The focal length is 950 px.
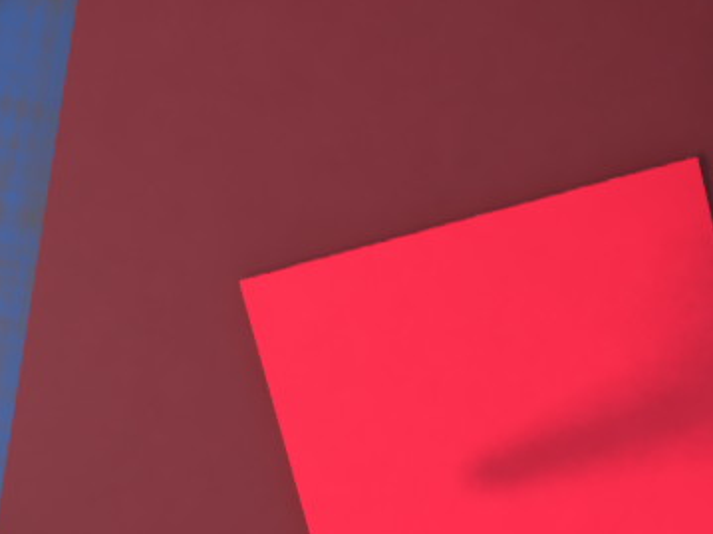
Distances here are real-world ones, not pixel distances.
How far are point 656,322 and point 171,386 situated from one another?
0.294 feet

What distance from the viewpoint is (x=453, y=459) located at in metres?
0.179

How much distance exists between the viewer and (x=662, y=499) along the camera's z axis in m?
0.183

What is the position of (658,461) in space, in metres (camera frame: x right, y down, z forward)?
(0.055, 0.036, 0.182)

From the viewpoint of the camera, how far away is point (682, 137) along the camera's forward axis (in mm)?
178

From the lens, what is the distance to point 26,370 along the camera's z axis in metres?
0.174

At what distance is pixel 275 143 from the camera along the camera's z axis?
0.567 ft

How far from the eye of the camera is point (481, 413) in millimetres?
178

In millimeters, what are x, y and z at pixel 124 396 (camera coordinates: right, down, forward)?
(-44, 24, 176)

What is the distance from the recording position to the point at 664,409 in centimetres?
18.1

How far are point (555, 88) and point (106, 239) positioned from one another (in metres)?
0.086

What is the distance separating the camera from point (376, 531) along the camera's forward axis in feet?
0.589
